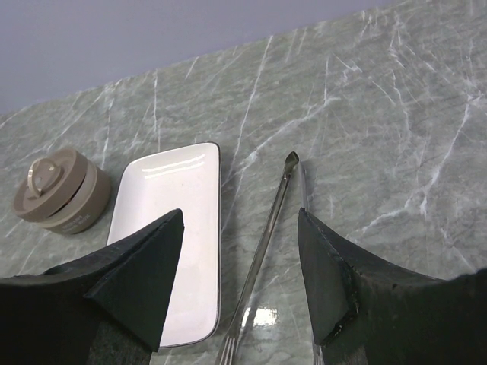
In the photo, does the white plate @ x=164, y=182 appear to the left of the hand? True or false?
true
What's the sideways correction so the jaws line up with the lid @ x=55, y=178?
left: 26.2 cm
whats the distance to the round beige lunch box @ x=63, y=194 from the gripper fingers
about 34.8 cm
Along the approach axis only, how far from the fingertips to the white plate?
about 19.0 cm
